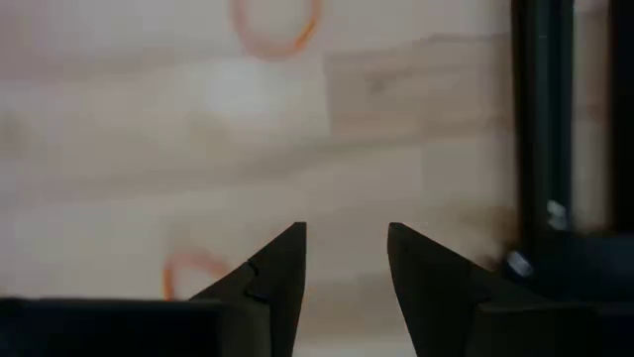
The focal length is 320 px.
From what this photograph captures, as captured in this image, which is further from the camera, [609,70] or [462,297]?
[609,70]

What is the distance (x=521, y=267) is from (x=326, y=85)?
0.483ft

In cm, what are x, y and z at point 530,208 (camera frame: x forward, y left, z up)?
(18.3, -12.2, -1.6)

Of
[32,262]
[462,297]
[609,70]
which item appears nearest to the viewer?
[462,297]

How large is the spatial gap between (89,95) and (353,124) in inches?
6.00

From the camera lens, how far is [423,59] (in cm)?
18.2

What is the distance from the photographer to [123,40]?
17.9cm

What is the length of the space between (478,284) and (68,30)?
0.23 metres

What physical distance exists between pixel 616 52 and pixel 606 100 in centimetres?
2.6

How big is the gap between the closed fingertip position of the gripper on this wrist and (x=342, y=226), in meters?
0.09

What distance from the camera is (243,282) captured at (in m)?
0.06

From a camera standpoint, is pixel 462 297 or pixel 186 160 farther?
pixel 186 160

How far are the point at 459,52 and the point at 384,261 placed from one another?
0.13 metres

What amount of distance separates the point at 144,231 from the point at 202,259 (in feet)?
0.13

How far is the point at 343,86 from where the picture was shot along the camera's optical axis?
183 mm

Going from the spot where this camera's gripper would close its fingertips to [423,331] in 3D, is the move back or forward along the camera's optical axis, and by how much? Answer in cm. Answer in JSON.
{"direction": "back", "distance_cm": 3.1}

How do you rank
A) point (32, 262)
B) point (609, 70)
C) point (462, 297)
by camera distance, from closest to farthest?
point (462, 297)
point (609, 70)
point (32, 262)

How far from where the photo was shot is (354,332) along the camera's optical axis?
7.97 inches

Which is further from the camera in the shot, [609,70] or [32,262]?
[32,262]

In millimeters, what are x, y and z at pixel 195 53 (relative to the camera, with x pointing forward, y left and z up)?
(180, 68, 71)

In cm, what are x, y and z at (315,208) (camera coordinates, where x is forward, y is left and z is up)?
(19.3, 0.1, -1.7)

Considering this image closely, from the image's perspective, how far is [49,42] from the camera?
0.18 meters

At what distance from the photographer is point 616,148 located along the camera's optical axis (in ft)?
0.59

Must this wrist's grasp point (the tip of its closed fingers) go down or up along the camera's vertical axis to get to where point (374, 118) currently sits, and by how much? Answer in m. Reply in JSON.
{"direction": "up", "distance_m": 0.054}

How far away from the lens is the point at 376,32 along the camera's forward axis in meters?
0.18

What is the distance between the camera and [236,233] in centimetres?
19.4

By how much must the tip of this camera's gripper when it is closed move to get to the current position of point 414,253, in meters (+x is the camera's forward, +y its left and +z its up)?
(-0.028, -0.014, 0.000)
